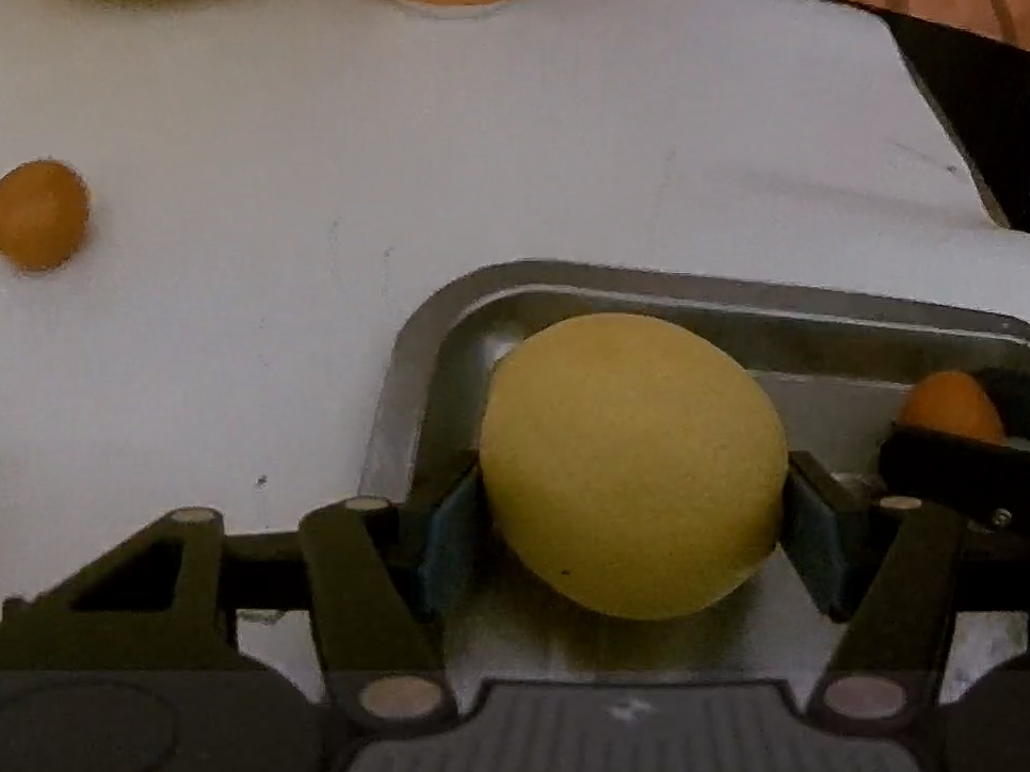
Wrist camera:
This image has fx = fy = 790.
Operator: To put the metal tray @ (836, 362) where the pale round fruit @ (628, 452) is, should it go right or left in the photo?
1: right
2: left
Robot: 2
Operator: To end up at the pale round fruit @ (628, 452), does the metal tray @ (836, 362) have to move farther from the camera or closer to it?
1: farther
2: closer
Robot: 2
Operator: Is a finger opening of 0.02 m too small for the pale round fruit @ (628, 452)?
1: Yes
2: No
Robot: 1
